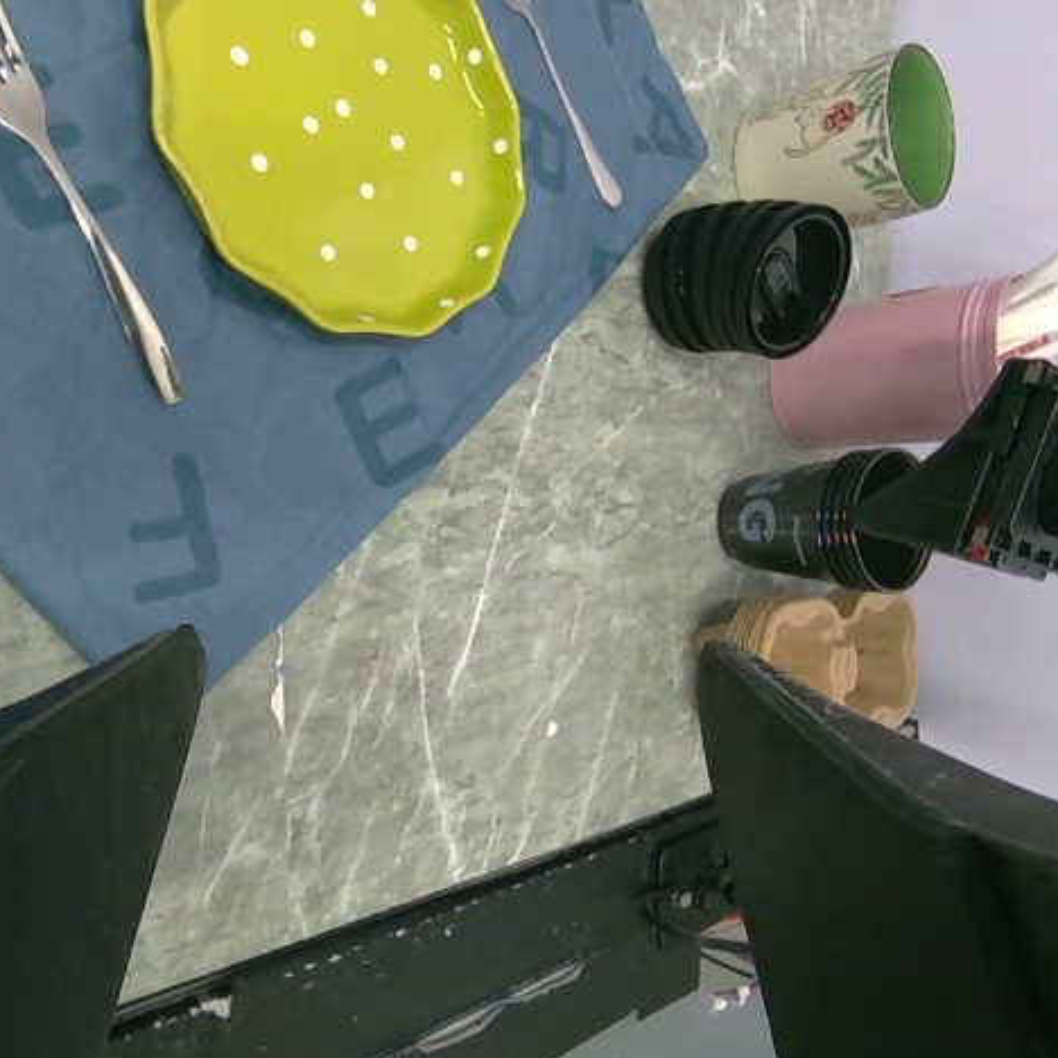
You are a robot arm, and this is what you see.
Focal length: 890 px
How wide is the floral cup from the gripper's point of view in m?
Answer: About 0.09m
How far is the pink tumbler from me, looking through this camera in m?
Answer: About 0.59m
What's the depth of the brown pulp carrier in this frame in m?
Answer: About 0.60m
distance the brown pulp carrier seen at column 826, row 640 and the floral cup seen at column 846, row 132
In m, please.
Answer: About 0.33m
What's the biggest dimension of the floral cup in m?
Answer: About 0.15m
